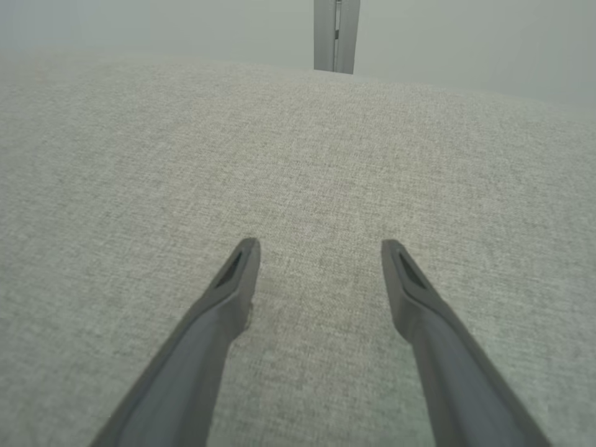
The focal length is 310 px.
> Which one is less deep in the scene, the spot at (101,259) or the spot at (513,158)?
spot at (101,259)
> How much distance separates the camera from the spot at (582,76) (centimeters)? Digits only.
45.8
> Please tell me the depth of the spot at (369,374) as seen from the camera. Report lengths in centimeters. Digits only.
9.3
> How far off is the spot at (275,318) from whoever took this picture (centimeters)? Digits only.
10.5
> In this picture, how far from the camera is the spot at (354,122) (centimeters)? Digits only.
19.6
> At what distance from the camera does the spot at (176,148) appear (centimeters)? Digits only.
17.6
